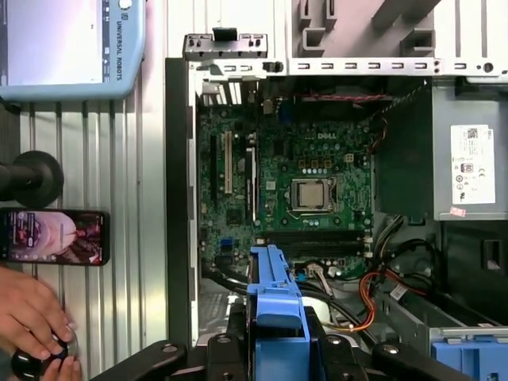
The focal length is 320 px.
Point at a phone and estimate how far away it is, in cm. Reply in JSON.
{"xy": [43, 236], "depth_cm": 44.7}
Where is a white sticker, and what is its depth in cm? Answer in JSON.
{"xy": [473, 167], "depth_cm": 30.5}
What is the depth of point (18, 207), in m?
0.447
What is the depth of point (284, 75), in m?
0.291
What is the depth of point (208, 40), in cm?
33.0
